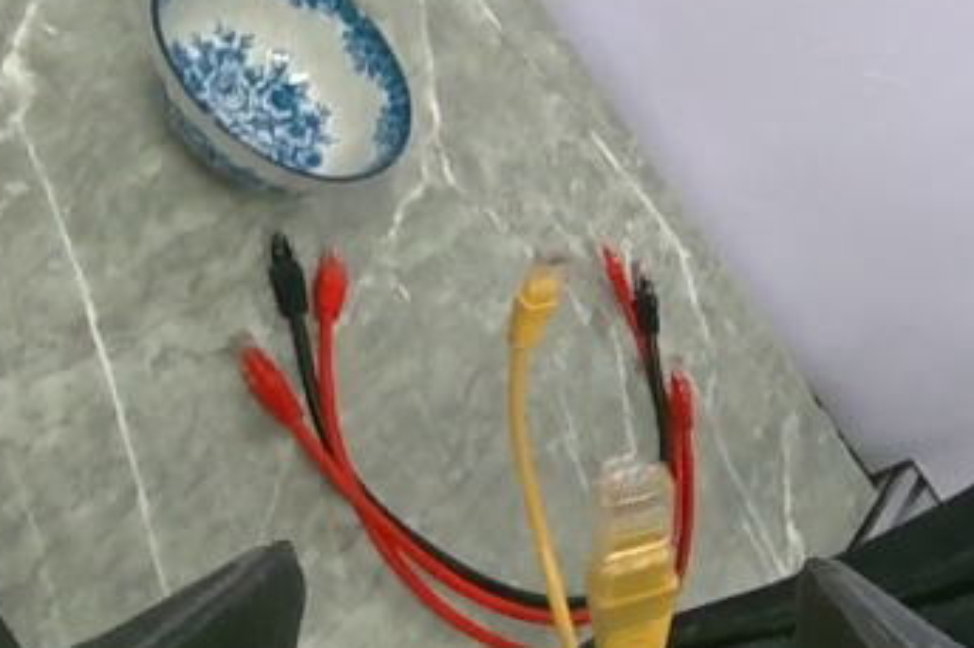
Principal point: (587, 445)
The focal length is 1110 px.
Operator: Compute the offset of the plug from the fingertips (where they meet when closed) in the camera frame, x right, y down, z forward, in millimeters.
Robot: (12, -1, 20)
